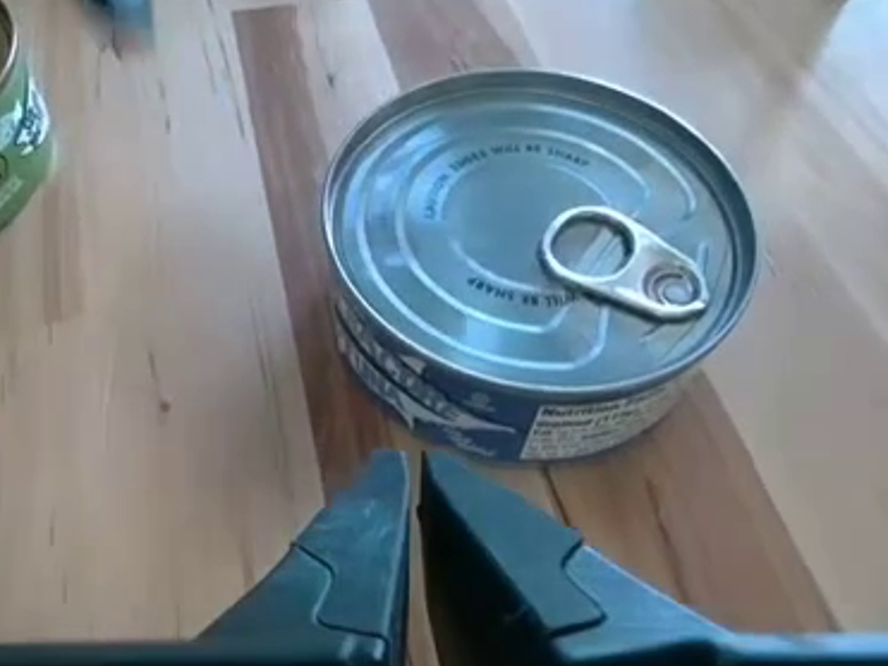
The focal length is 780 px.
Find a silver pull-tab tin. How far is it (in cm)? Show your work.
Pixel: (654, 286)
Endpoints: (547, 230), (707, 294)
Span in pixels = sqrt((707 - 547)^2 + (294 - 230)^2) = 172 px
Real span: about 3.1 cm
Distance = focal length * real span / span in pixels = 780 * 3.1 / 172 = 14.1 cm
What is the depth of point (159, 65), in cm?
23.3
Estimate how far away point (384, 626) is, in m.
0.060
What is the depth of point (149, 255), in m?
0.191
